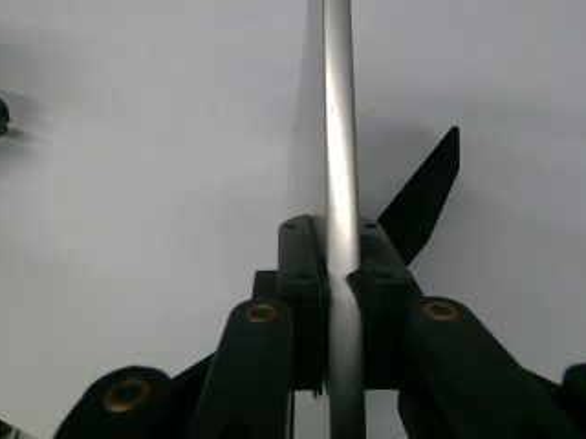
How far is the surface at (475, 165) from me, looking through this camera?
22.0 centimetres.
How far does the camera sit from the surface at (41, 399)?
24.9 centimetres.
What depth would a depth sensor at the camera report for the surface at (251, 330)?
6.7 centimetres.
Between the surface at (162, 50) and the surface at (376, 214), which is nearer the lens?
The surface at (376, 214).
